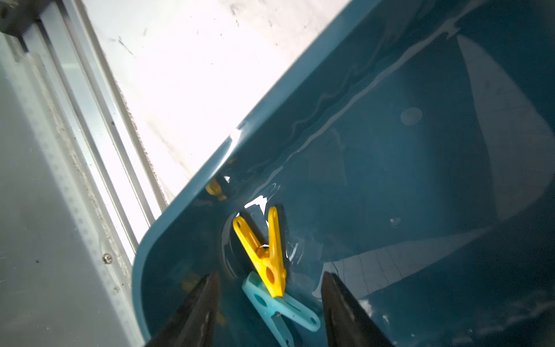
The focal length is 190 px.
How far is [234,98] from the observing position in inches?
5.15

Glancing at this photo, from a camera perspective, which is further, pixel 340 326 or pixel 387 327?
pixel 387 327

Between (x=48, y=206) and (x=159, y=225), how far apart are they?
213 millimetres

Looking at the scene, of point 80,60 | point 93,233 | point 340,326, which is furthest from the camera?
point 93,233

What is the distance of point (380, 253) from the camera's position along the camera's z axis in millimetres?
118

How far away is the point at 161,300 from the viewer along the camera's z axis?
0.305 feet

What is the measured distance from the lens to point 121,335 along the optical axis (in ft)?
0.646

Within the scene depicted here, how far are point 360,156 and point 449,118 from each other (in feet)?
0.147

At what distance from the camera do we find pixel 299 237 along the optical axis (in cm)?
13.0

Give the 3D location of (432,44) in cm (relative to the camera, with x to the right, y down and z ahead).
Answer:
(8.0, -6.0, 9.6)

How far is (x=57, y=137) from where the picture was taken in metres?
0.178

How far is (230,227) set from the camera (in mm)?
137

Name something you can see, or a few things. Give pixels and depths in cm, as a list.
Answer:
- yellow clothespin (264, 256): 13.0 cm
- light-blue clothespin (279, 306): 13.0 cm

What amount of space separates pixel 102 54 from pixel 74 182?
11.2cm

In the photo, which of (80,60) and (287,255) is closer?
(287,255)

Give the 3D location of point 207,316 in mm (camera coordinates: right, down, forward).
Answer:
(-25, 52, 76)

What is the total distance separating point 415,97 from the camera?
3.98 inches

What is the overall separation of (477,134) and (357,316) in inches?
4.01
